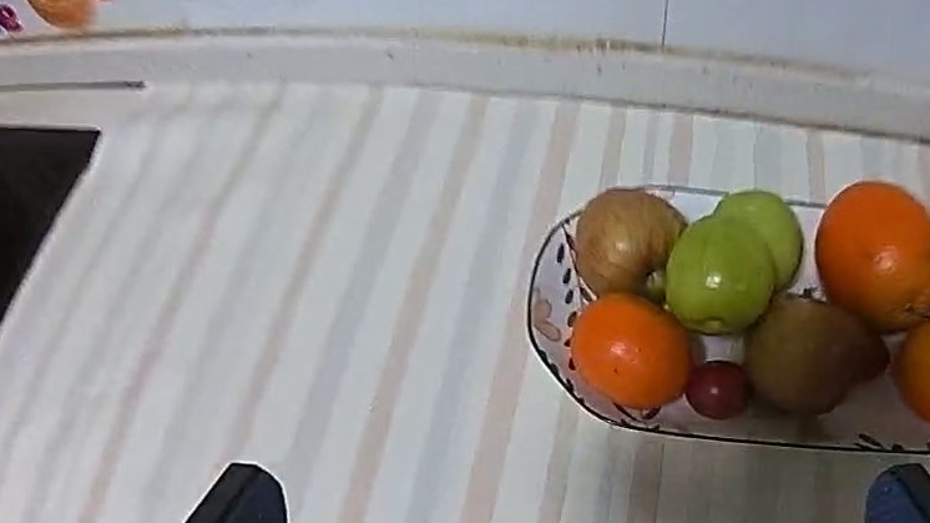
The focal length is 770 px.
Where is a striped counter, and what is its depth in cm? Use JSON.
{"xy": [343, 305], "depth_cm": 43.9}
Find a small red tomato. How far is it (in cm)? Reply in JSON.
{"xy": [717, 388], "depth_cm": 36.9}
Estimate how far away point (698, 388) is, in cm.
37.3
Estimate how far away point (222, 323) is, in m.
0.431
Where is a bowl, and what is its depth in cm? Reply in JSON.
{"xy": [549, 292], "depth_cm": 41.7}
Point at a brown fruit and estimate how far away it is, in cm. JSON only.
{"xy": [810, 355], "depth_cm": 34.8}
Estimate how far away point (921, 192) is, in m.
0.488
